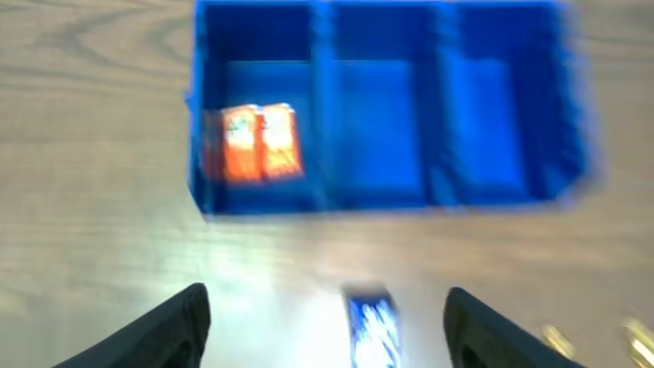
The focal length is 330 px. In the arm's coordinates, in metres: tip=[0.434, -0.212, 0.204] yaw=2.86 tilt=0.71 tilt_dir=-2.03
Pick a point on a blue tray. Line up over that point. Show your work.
Blue tray: pixel (388, 122)
Spot straight below the gripper: (299, 277)
Offset right in the picture ~ 0.083 m
Offset up in the picture ~ 0.152 m
Picture right, in the arm's axes = (cos(yaw), sin(yaw)) = (cos(2.86), sin(2.86)) = (-0.961, 0.278)
Picture up, in the arm's axes = (-sin(yaw), cos(yaw)) = (-0.278, -0.961)
Move = offset right * picture right + offset up * picture up = 0.083 * (-0.961, 0.278) + 0.152 * (-0.278, -0.961) = (-0.122, -0.123) m
Target = tip + move = (0.434, -0.212) + (-0.122, -0.123) = (0.312, -0.335) m
Length of the move = sqrt((-0.122)**2 + (-0.123)**2) = 0.173 m
Lined up before moving (within 0.02 m)? 0.173 >= 0.02, so no
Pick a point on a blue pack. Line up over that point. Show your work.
Blue pack: pixel (370, 326)
Spot straight below the gripper: (299, 277)
Offset right in the picture ~ 0.059 m
Offset up in the picture ~ -0.036 m
Picture right, in the arm's axes = (cos(yaw), sin(yaw)) = (cos(2.86), sin(2.86)) = (-0.961, 0.278)
Picture up, in the arm's axes = (-sin(yaw), cos(yaw)) = (-0.278, -0.961)
Move = offset right * picture right + offset up * picture up = 0.059 * (-0.961, 0.278) + (-0.036) * (-0.278, -0.961) = (-0.047, 0.051) m
Target = tip + move = (0.434, -0.212) + (-0.047, 0.051) = (0.387, -0.161) m
Length of the move = sqrt((-0.047)**2 + 0.051**2) = 0.069 m
Lined up before moving (within 0.02 m)? 0.069 >= 0.02, so no
